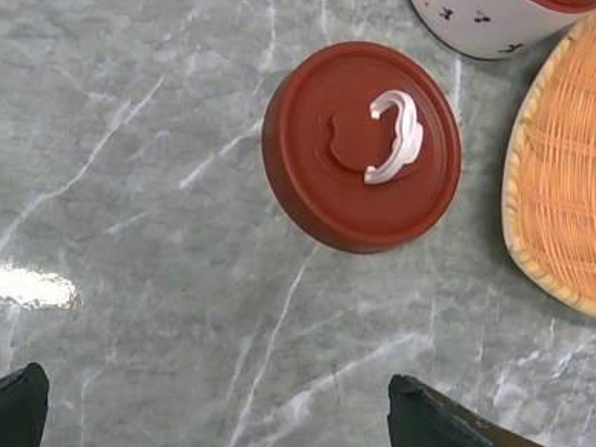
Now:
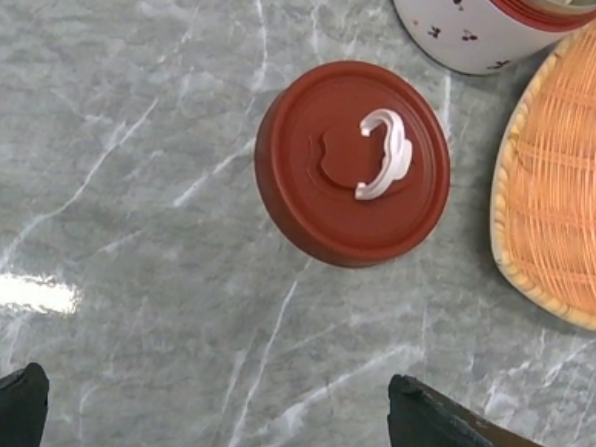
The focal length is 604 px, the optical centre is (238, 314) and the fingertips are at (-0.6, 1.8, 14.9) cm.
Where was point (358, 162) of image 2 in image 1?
[368, 145]
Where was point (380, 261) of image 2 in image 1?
[389, 247]
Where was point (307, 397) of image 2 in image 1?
[314, 385]
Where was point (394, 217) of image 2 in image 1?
[403, 202]
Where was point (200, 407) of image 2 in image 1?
[205, 394]
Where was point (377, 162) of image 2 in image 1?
[387, 145]
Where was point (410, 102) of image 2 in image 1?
[421, 85]
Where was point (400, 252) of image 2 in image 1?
[409, 238]
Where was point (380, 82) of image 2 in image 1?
[390, 64]
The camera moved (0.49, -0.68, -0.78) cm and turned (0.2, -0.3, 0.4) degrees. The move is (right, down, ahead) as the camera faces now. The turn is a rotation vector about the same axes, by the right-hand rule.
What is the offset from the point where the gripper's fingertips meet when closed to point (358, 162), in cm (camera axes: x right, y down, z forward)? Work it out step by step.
Same point in image 1: (368, 145)
Lens distortion: small
With the camera's turn undone = (368, 145) rotated by (-0.2, 0.3, -0.4) degrees = (370, 146)
Parallax in y = 146 − 162 = -16 px
Pixels from centre = 146 − 314 = -168 px
Depth = (focal length × move down − pixels from centre × move ahead) / parallax = (604 × (-0.68) − (-168) × (-0.78)) / (-16) = (-410.72 − 131.04) / (-16) = -541.76 / (-16) = 33.9 cm
Right of the camera = (x − centre x) × depth / focal length = (358 − 238) × 33.9 / 604 = 6.7 cm
Down from the camera = (y − centre y) × depth / focal length = (162 − 314) × 33.9 / 604 = -8.5 cm
From the fingertips = (right, down, depth) − fingertips = (6.7, -8.5, 33.9) − (-0.6, 1.8, 14.9) = (7.3, -10.3, 19.0) cm
If I closed now, would that point be between the fingertips? no
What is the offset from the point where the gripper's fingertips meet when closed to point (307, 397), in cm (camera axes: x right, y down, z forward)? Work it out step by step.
Same point in image 1: (314, 385)
Lens distortion: small
With the camera's turn undone = (314, 385) rotated by (-0.2, 0.3, -0.4) degrees = (318, 387)
Parallax in x = 318 − 307 = 11 px
Pixels from centre = 318 − 238 = 80 px
Depth = (focal length × move right − pixels from centre × move ahead) / parallax = (604 × 0.49 − 80 × (-0.78)) / 11 = (295.96 − (-62.4)) / 11 = 358.36 / 11 = 32.6 cm
Right of the camera = (x − centre x) × depth / focal length = (307 − 238) × 32.6 / 604 = 3.7 cm
Down from the camera = (y − centre y) × depth / focal length = (397 − 314) × 32.6 / 604 = 4.5 cm
From the fingertips = (right, down, depth) − fingertips = (3.7, 4.5, 32.6) − (-0.6, 1.8, 14.9) = (4.3, 2.7, 17.7) cm
If I closed now, would that point be between the fingertips? no
